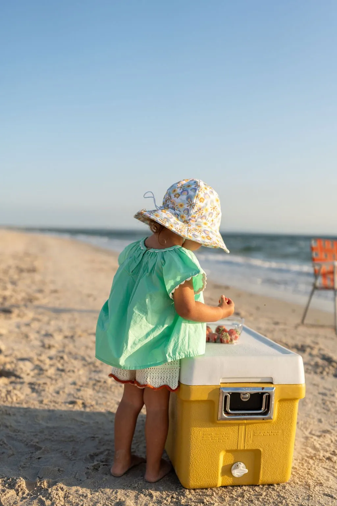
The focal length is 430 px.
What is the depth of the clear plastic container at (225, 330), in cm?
244.9
